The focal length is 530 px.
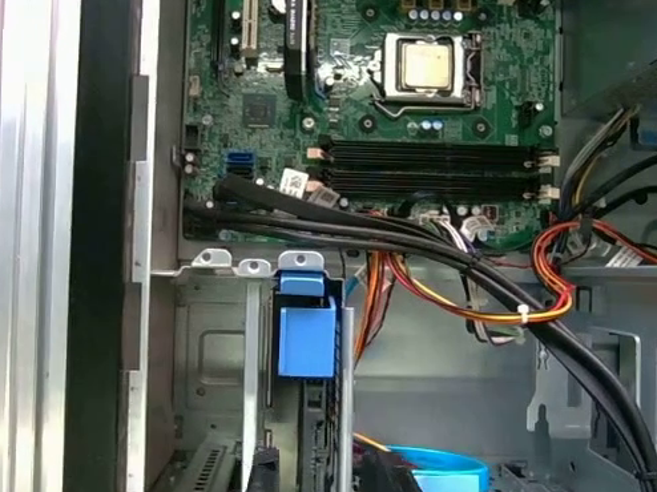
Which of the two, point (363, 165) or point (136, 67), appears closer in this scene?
point (136, 67)

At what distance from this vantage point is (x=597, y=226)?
31.1 centimetres

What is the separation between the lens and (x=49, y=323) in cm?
34.5

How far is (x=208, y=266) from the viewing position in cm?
19.7

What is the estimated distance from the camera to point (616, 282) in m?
0.287

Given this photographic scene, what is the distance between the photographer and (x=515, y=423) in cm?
36.0

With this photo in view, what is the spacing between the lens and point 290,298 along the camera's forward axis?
0.663 ft

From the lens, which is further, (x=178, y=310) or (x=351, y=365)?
(x=178, y=310)

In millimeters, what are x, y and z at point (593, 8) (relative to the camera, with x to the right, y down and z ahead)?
(163, -146, 333)

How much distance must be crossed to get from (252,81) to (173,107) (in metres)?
0.057

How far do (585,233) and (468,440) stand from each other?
156 millimetres

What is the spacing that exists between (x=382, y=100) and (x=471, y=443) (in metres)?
0.237

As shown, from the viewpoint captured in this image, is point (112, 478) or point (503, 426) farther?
point (503, 426)

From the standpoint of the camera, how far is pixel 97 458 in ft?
0.576

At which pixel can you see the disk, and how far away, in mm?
(306, 341), 199 mm

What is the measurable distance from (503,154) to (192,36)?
8.58 inches

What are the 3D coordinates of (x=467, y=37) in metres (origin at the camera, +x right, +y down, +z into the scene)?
(0.092, -0.137, 0.354)

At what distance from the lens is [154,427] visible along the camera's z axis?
0.284 meters
